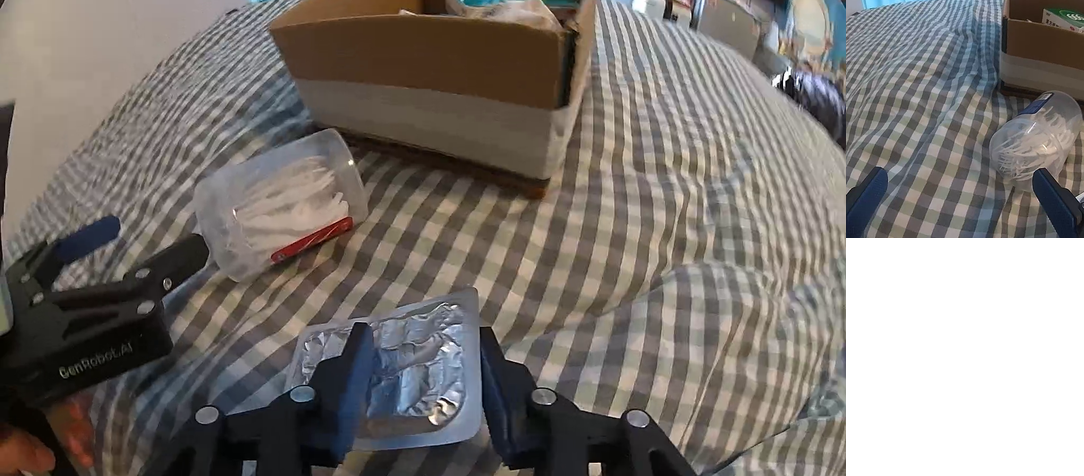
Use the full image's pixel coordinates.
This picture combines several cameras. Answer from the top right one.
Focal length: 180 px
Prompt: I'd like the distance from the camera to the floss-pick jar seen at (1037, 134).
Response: Its depth is about 125 millimeters.

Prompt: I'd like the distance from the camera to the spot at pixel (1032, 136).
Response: Its depth is about 125 millimeters.

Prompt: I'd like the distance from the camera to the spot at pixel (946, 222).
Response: Its depth is about 109 millimeters.

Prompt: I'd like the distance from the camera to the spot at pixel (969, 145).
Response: Its depth is about 152 millimeters.

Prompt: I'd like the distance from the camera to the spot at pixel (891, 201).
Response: Its depth is about 111 millimeters.

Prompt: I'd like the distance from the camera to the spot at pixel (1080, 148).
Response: Its depth is about 164 millimeters.

